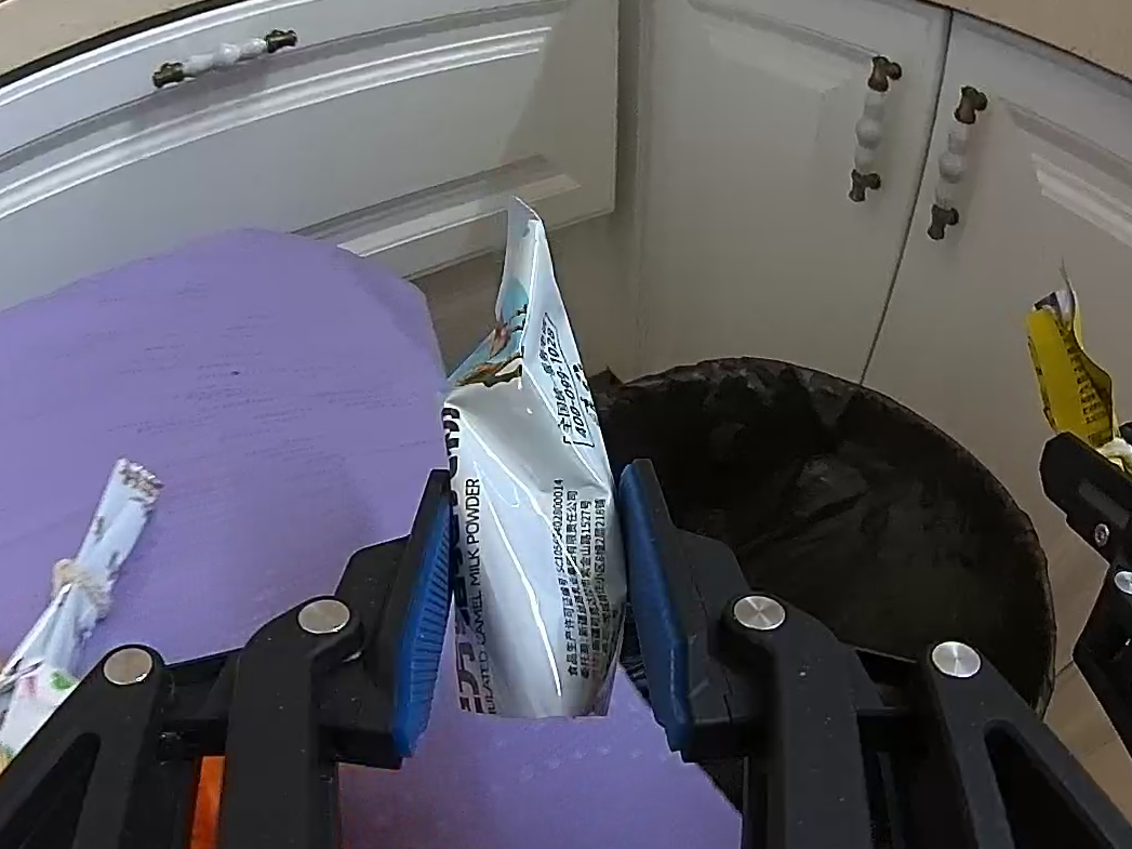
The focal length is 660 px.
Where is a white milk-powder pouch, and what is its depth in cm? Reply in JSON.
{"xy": [538, 572], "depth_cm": 10.2}
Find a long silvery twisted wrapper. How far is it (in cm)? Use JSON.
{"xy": [45, 660], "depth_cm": 12.5}
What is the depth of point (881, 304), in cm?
50.9
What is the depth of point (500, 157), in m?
0.647
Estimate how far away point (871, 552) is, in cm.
31.7
